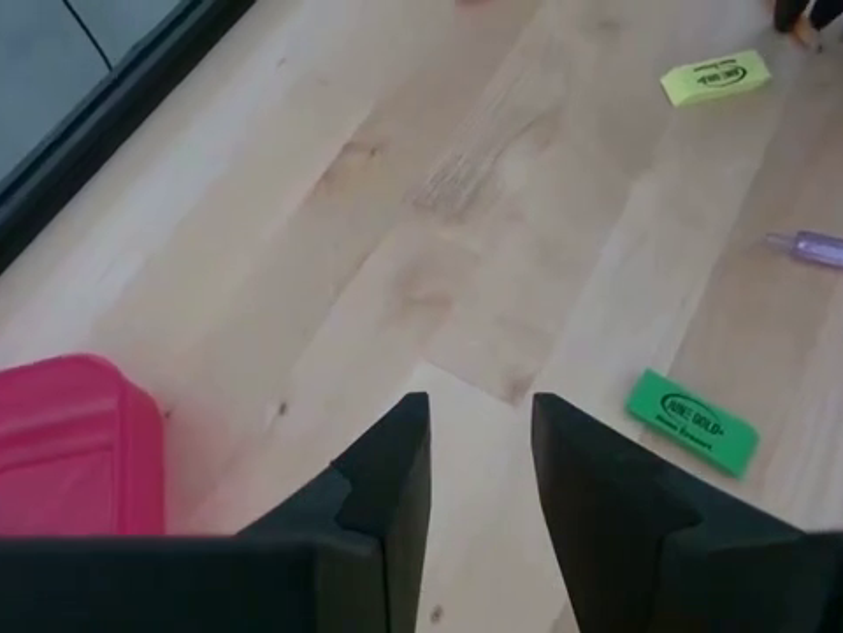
How much jaw opening does the green eraser at x=691, y=419 require? Spell it out. two centimetres
What is the distance between the camera and the green eraser at x=691, y=419? Spell it out. twenty-two centimetres
